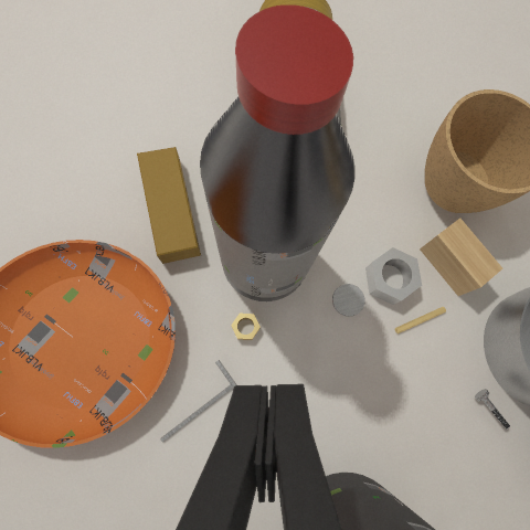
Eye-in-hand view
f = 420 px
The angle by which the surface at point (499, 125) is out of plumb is 7 deg.
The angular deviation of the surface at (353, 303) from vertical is 90 deg.
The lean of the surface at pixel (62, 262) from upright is 52 deg.
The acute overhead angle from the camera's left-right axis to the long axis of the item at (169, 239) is 76 deg.
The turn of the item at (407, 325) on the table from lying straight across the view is 22 deg.
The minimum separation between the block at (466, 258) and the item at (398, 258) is 1.5 centimetres.
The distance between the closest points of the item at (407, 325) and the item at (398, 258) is 1.5 centimetres.
